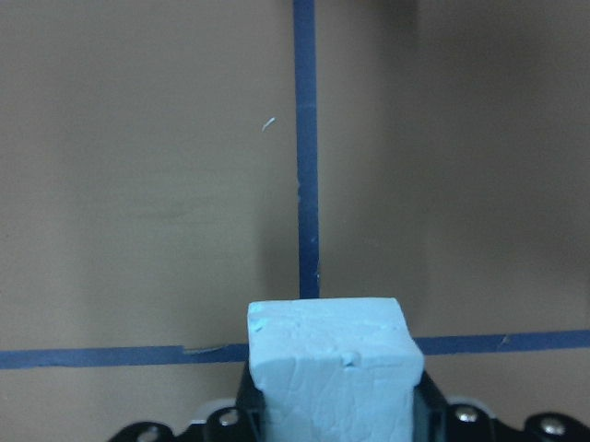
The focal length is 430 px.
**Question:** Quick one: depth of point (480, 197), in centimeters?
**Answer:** 20.7 cm

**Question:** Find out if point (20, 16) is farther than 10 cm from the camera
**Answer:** yes

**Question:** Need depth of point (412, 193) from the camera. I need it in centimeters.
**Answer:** 20.6 cm

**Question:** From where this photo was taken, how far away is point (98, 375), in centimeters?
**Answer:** 21.5 cm

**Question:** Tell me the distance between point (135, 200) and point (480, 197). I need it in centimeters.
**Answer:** 16.5 cm

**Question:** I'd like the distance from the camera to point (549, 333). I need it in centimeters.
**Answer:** 21.9 cm

